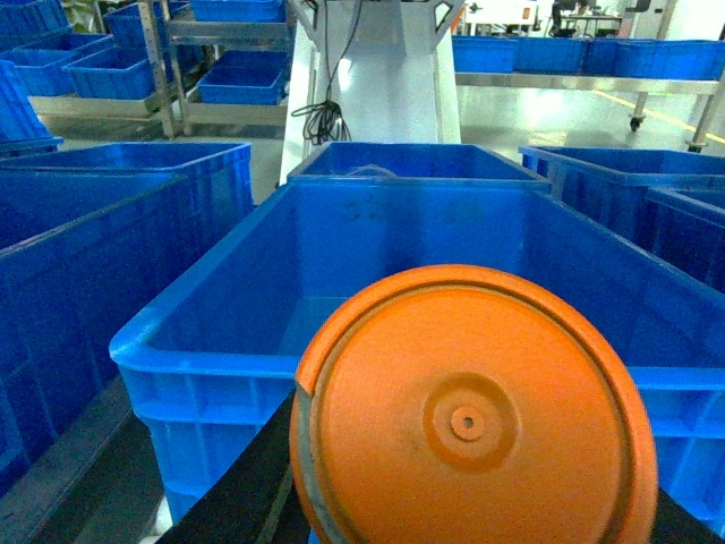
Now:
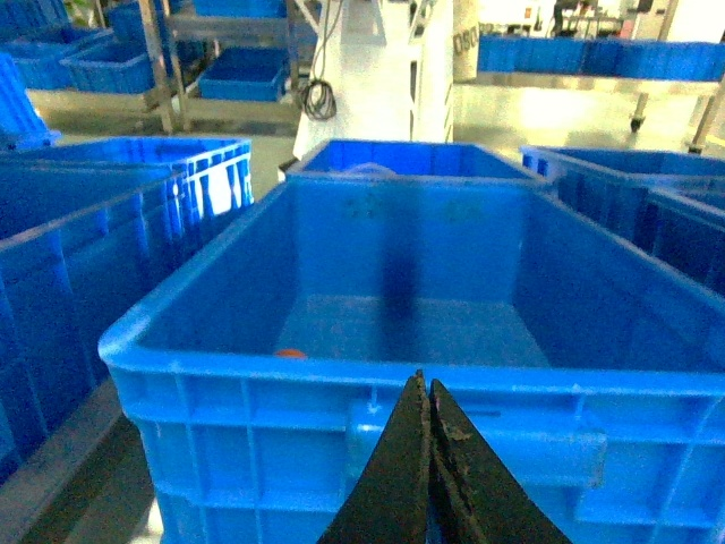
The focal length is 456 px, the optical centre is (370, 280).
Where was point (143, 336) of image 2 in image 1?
[152, 337]
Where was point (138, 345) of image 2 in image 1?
[148, 346]
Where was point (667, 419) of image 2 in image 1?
[668, 413]
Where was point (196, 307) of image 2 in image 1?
[203, 309]
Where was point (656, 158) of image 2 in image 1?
[656, 156]
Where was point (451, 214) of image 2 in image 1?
[452, 215]
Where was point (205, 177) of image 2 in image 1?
[208, 180]
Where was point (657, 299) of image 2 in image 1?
[658, 296]
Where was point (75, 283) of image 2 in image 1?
[81, 287]
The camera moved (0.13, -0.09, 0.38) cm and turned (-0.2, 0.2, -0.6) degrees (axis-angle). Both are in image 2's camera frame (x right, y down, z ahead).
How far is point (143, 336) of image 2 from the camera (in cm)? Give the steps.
Same point in image 1: (152, 337)
Lens distortion: small
Without the rotation = (152, 337) rotated by (0.2, -0.2, 0.6) degrees = (150, 333)
Parallax in x = 150 - 143 = 7 px, too small to triangulate
Depth ≈ 20.4 cm
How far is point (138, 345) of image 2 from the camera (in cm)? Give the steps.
Same point in image 1: (148, 346)
Lens distortion: small
Without the rotation = (148, 346) rotated by (0.2, -0.2, 0.6) degrees = (145, 342)
Parallax in x = 145 - 138 = 7 px, too small to triangulate
Depth ≈ 19.8 cm
